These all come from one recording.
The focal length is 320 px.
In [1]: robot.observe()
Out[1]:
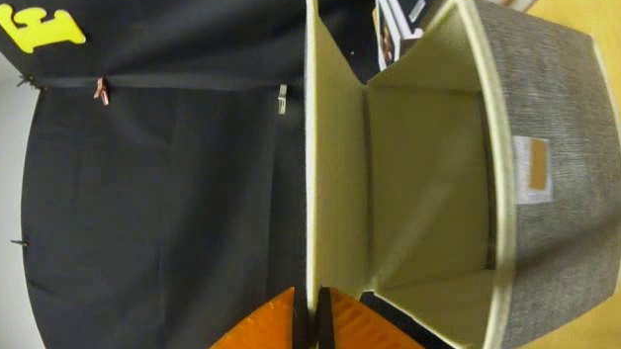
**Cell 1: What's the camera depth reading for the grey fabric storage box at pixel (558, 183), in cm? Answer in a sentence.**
The grey fabric storage box at pixel (558, 183) sits 15.1 centimetres from the camera.

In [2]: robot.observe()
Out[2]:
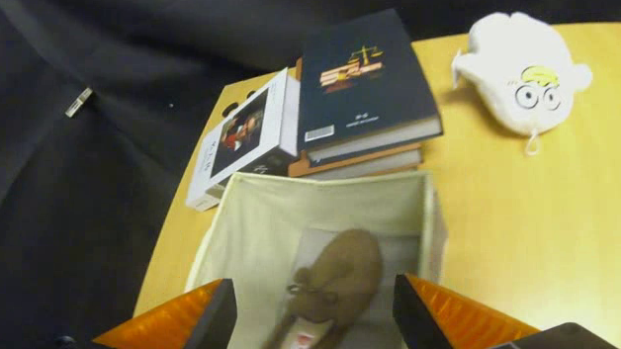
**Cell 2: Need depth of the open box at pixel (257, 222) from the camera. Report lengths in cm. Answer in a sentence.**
Along the camera's viewing axis, the open box at pixel (257, 222) is 33.6 centimetres out.

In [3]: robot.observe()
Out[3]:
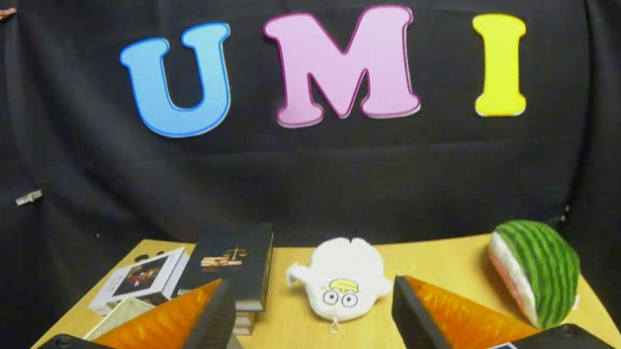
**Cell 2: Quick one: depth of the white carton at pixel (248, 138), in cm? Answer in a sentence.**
Seen from the camera, the white carton at pixel (248, 138) lies at a depth of 47.5 centimetres.

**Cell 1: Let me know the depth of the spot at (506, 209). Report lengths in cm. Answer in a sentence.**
The camera is separated from the spot at (506, 209) by 14.3 centimetres.

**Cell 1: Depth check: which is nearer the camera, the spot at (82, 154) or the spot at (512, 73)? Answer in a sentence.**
Between the spot at (512, 73) and the spot at (82, 154), the nearer to the camera turns out to be the spot at (512, 73).

